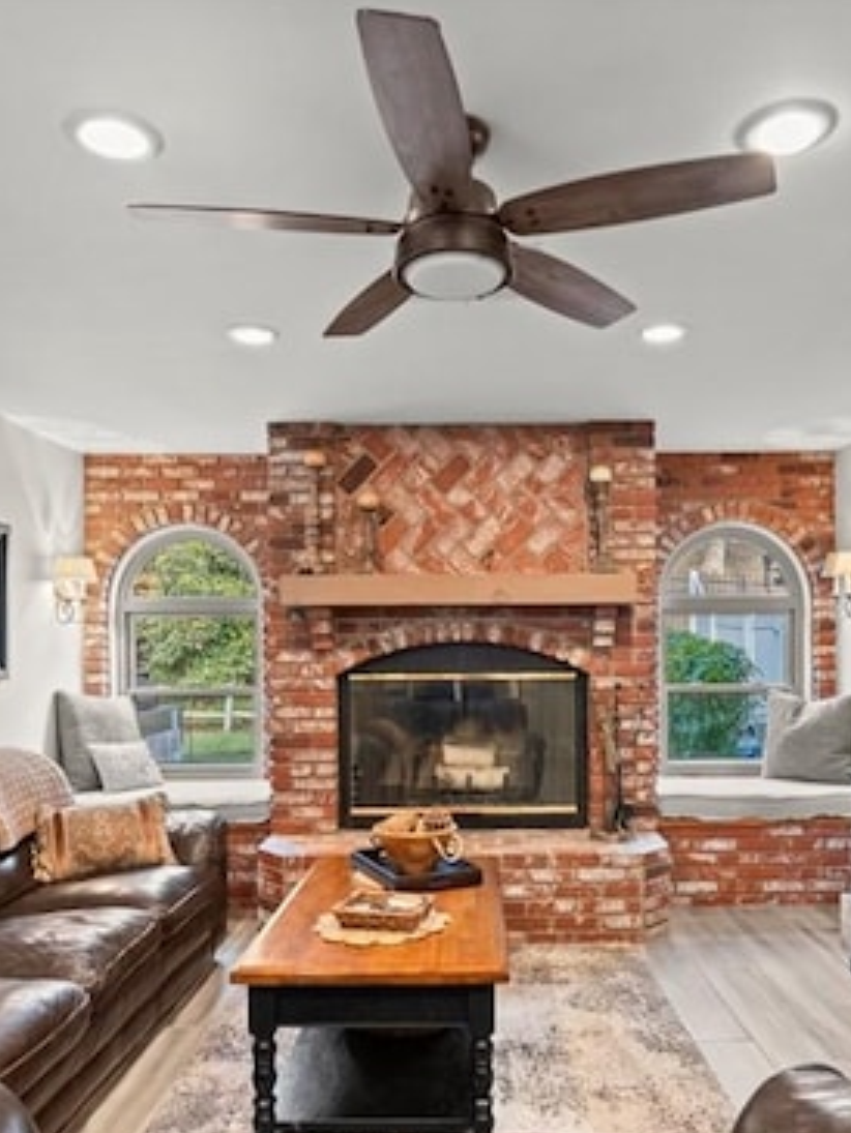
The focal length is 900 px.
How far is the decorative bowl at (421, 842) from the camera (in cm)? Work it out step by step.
Opposite edges: (370, 839), (460, 839)
Actual span: about 31.2 cm
Span in the image = 460 - 370 = 90 px
Distance = focal length * actual span / span in the image = 900 * 31.2 / 90 = 312.0 cm
